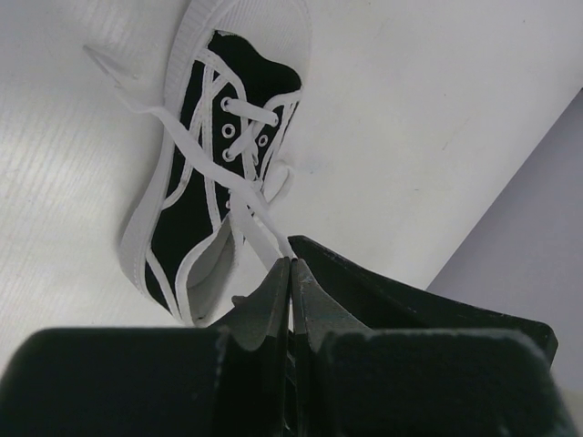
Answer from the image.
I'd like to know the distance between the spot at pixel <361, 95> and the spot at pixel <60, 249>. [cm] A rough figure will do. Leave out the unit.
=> 29
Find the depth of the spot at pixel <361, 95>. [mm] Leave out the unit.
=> 341
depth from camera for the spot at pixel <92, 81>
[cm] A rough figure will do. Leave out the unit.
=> 21
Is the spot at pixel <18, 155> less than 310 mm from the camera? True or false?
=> true
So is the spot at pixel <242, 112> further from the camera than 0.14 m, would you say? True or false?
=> true
